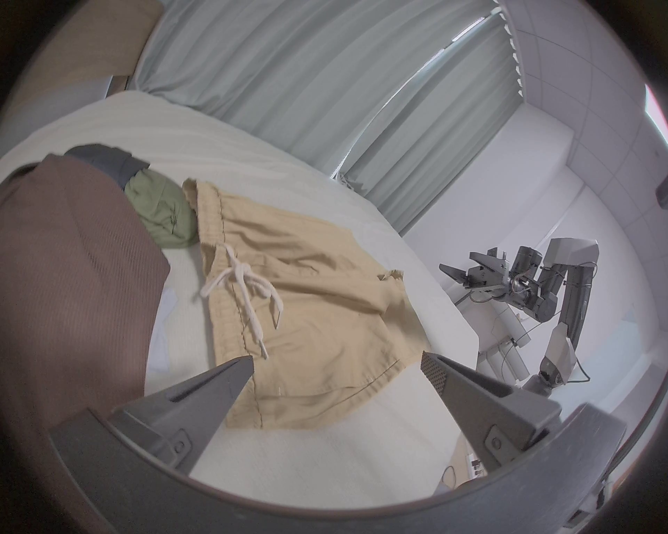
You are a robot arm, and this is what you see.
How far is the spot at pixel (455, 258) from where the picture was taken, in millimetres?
1885 millimetres
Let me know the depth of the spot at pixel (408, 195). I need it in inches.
69 inches
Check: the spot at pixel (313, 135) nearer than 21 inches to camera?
No
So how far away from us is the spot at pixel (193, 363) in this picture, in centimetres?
12 centimetres
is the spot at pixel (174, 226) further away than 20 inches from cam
No
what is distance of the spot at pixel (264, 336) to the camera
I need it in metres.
0.18 metres
